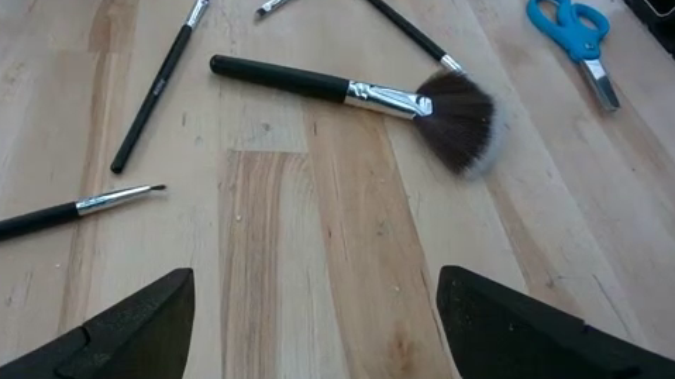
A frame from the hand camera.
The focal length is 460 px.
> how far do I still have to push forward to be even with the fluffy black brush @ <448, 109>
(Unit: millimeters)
Still 135 mm.
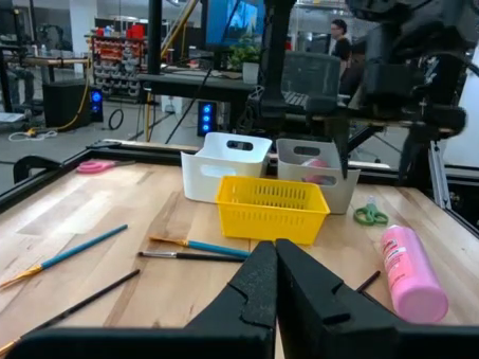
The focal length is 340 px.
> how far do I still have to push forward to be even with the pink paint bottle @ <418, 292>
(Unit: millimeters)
Still 176 mm.
